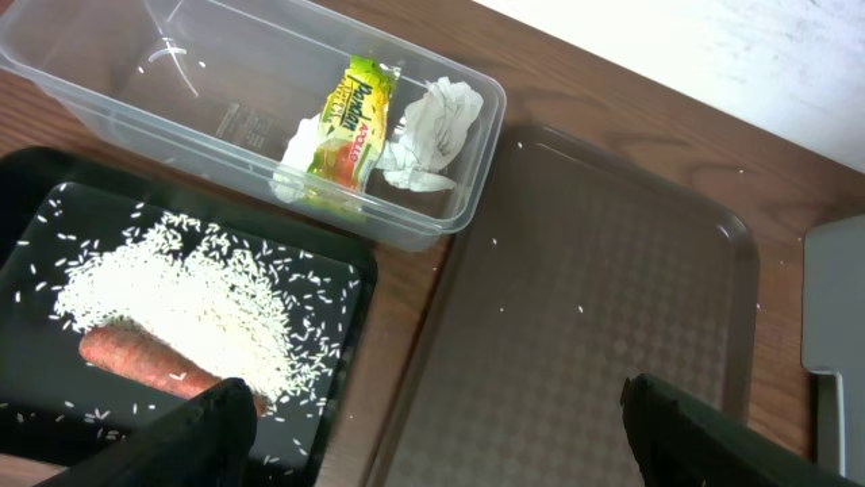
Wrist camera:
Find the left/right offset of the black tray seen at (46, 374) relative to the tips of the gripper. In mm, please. 270 millimetres left, approximately.
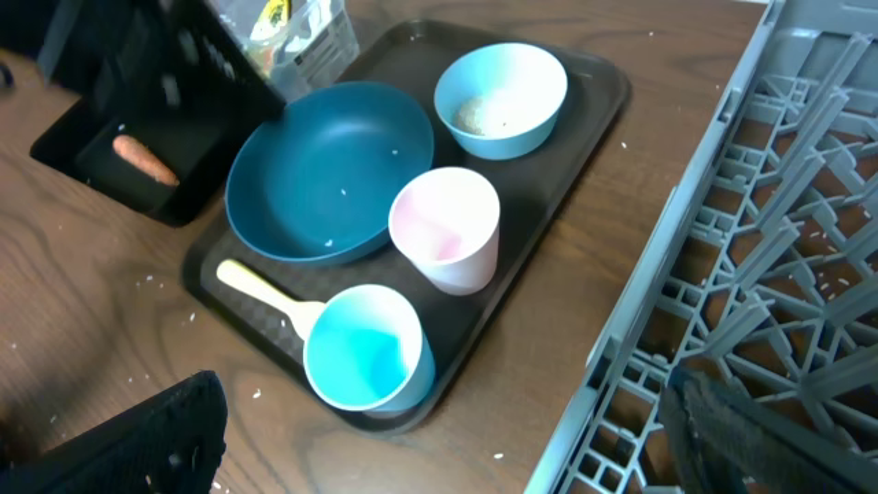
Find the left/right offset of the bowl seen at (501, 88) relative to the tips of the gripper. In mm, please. 63 millimetres right, approximately.
